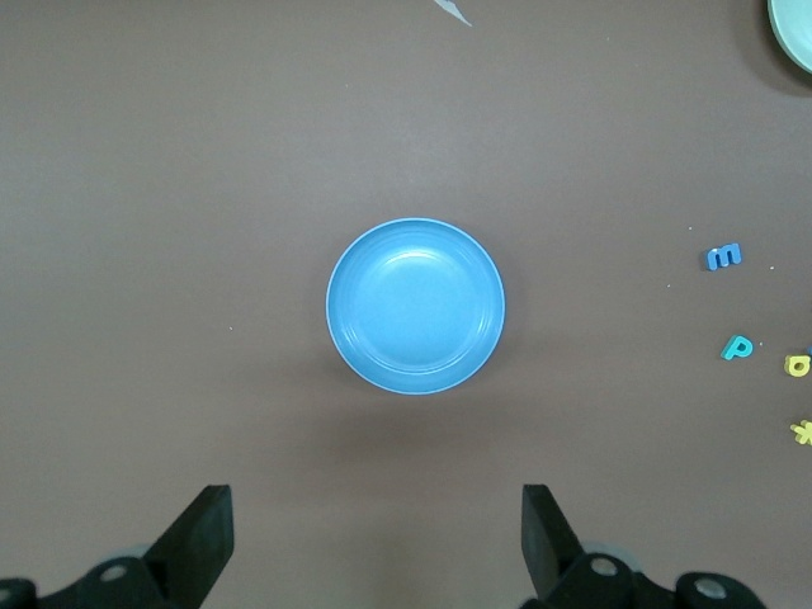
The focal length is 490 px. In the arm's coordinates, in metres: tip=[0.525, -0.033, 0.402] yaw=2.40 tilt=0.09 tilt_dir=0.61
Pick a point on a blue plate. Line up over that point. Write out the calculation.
Blue plate: pixel (415, 294)
Going straight down, the gripper lands at: (407, 304)
Gap right in the image ~ 0.009 m
Gap up in the image ~ 0.011 m
Image right, in the arm's axes = (cos(yaw), sin(yaw)) = (cos(2.40), sin(2.40)) = (-0.737, 0.675)
Image up, in the arm's axes = (-sin(yaw), cos(yaw)) = (-0.675, -0.737)
Move = gap right * image right + gap up * image up = 0.009 * (-0.737, 0.675) + 0.011 * (-0.675, -0.737) = (-0.014, -0.002) m
Goal = tip + move = (0.525, -0.033) + (-0.014, -0.002) = (0.511, -0.035) m
Distance to move = sqrt((-0.014)**2 + (-0.002)**2) = 0.014 m
Lined up before the move (within 0.02 m)? 0.014 < 0.02, so yes
